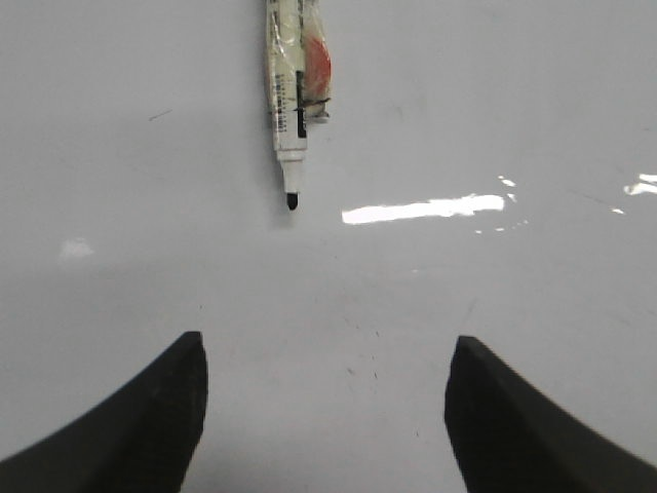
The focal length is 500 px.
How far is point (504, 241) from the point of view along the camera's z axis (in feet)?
0.79

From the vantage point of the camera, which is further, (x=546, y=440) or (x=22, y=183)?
(x=22, y=183)

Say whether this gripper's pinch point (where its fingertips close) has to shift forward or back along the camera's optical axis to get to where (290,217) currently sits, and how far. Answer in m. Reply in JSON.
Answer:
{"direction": "forward", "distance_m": 0.121}

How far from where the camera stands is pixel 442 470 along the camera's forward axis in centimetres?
25.0

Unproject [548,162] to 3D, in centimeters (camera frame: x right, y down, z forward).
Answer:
(10.2, -2.9, 23.7)

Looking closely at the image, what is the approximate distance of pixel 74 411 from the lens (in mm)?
243

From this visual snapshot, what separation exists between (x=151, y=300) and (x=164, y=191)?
0.170ft

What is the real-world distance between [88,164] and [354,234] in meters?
0.13

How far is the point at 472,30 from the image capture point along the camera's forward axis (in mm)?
231

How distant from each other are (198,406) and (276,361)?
0.14m

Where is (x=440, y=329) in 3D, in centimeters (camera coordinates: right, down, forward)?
(5.4, 5.0, 24.3)

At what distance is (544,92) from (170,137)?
0.17 meters

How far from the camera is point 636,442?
0.25m

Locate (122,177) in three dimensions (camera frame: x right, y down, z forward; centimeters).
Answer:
(-9.5, -2.2, 23.5)

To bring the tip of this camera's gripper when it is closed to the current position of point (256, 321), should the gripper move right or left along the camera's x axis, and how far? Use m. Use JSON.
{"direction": "left", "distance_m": 0.034}

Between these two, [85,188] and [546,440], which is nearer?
[546,440]

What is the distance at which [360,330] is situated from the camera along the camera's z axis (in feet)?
0.80

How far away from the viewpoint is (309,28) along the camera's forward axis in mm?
220

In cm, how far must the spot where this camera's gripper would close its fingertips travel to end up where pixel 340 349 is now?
13.0

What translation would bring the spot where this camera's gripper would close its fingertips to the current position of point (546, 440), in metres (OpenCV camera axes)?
(0.032, -0.002, -0.042)

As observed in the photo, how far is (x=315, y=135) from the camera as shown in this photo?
9.24 inches

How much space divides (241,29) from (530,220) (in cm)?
16.0

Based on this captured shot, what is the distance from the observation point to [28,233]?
9.29 inches

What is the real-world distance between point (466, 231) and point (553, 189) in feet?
0.15
